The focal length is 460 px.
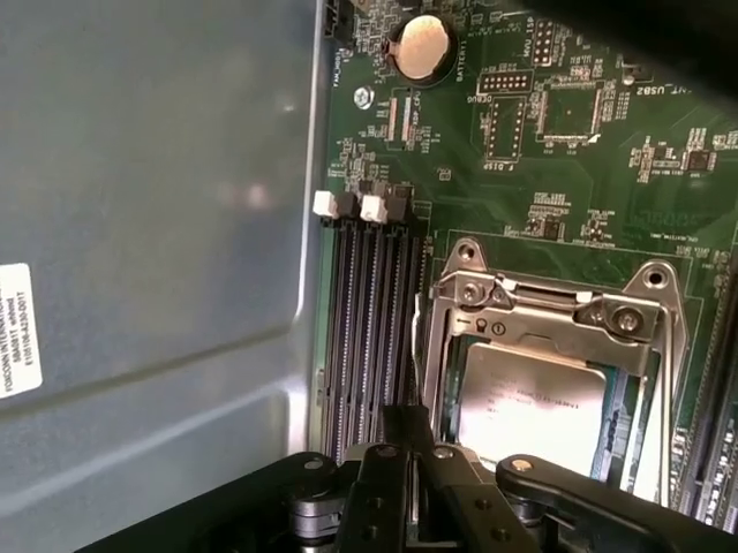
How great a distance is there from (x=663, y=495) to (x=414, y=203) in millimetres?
119

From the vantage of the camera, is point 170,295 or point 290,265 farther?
point 290,265

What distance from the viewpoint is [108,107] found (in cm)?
11.0

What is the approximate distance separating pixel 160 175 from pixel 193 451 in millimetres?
92

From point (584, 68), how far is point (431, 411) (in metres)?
0.120

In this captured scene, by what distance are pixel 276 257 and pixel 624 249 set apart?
0.378 ft

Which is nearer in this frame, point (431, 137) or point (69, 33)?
point (69, 33)

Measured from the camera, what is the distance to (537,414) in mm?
141

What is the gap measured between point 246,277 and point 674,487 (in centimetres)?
14.7

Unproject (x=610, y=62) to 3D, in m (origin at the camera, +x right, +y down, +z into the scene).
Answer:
(0.068, -0.062, 0.127)

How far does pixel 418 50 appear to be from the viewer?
0.491 ft

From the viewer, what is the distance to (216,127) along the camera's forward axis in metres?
0.138

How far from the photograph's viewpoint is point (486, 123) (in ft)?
0.482

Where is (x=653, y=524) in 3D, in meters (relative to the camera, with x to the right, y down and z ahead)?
(0.052, 0.045, 0.083)

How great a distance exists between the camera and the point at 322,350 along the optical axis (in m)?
0.191

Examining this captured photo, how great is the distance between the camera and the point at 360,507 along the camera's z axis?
0.087 metres

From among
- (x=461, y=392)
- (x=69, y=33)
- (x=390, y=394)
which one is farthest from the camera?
(x=390, y=394)

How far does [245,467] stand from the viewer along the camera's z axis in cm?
18.0

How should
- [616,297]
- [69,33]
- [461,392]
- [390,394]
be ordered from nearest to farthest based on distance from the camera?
[69,33], [616,297], [461,392], [390,394]

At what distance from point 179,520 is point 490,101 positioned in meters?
0.141

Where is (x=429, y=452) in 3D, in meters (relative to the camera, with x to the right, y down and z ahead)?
(0.015, 0.044, 0.117)

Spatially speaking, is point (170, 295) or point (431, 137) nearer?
point (170, 295)

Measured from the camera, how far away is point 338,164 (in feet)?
0.583
